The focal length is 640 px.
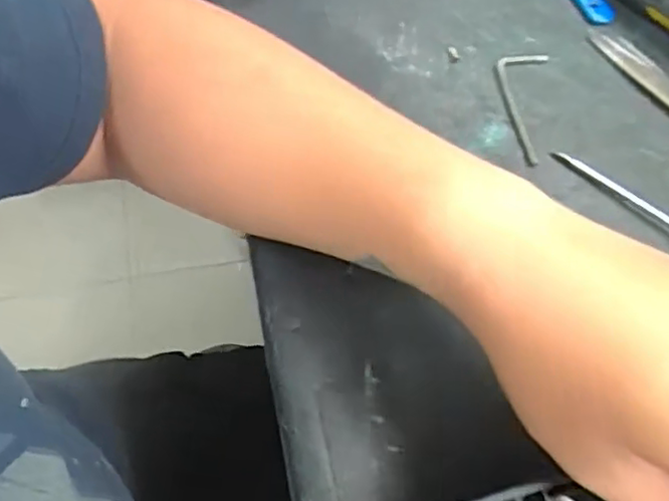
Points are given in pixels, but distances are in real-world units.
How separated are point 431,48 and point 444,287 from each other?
0.21 m

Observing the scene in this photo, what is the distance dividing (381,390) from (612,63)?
0.26 metres

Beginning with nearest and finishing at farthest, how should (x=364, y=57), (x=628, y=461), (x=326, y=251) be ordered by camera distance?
(x=628, y=461)
(x=326, y=251)
(x=364, y=57)

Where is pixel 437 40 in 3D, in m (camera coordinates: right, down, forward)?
(0.066, -0.137, 0.406)

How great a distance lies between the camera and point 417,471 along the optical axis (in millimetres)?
300

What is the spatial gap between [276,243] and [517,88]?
0.610ft

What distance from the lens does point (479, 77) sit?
0.39 m

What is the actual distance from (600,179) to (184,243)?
0.81 meters

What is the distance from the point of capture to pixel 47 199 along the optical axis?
1059 mm

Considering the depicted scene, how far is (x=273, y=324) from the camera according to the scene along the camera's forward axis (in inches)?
12.77

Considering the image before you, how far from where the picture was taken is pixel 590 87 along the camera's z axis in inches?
15.41

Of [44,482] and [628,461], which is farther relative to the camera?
[44,482]

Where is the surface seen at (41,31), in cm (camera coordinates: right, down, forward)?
(-13.7, -10.2, 27.8)

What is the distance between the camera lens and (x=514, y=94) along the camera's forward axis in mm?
391

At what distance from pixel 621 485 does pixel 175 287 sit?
0.94m

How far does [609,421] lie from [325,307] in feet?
0.47

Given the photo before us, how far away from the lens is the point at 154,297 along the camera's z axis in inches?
43.15

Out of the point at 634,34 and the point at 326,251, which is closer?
the point at 326,251

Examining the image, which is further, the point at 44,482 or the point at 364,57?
the point at 364,57

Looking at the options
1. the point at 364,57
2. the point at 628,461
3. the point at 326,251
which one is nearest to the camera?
the point at 628,461

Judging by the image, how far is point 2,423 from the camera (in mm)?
286

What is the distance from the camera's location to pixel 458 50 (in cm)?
40.0

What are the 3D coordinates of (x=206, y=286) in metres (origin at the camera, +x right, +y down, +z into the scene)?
(-0.221, 0.058, 1.087)
